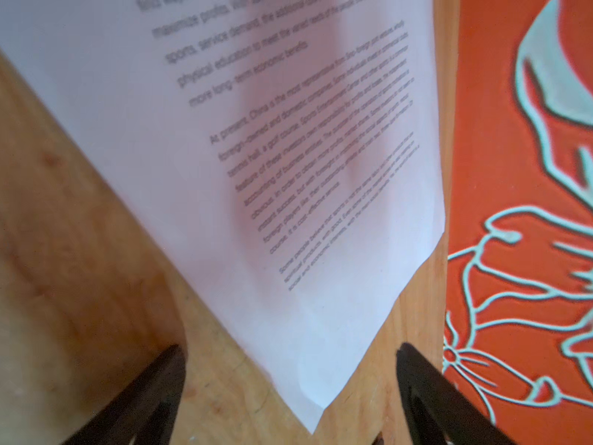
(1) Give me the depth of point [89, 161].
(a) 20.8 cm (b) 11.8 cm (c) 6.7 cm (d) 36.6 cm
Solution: (c)
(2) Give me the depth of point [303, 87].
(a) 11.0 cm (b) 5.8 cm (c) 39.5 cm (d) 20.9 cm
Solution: (a)
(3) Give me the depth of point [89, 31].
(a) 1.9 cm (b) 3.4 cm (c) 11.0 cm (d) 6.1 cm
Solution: (d)
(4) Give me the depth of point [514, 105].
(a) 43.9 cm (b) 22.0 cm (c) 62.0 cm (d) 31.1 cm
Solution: (b)
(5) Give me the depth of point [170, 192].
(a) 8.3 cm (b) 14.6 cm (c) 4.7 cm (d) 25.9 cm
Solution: (a)
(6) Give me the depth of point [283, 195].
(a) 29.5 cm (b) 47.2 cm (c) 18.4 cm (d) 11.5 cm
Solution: (d)
